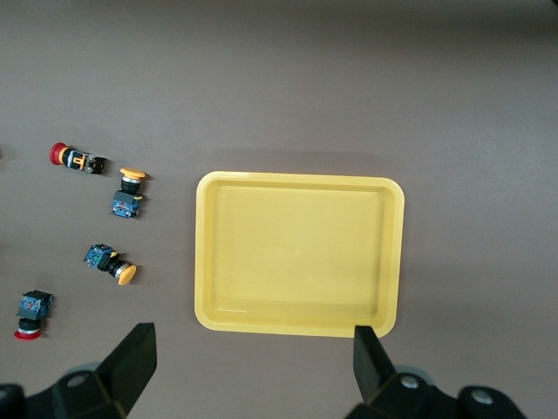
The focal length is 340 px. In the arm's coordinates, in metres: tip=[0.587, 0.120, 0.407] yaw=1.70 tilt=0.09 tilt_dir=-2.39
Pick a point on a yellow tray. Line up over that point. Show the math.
Yellow tray: pixel (299, 250)
Where the gripper would land: (284, 234)
Gap right in the picture ≈ 0.025 m
Gap up in the picture ≈ -0.027 m
Picture right, in the arm's axes = (cos(yaw), sin(yaw)) = (cos(1.70), sin(1.70)) = (-0.129, 0.992)
Picture up, in the arm's axes = (-sin(yaw), cos(yaw)) = (-0.992, -0.129)
Move = gap right × picture right + gap up × picture up = 0.025 × (-0.129, 0.992) + (-0.027) × (-0.992, -0.129) = (0.024, 0.028) m
Goal = tip + move = (0.587, 0.120) + (0.024, 0.028) = (0.611, 0.148) m
Length of the move = √(0.024² + 0.028²) = 0.037 m
Lined up already (within 0.02 m)? 0.037 ≥ 0.02, so no
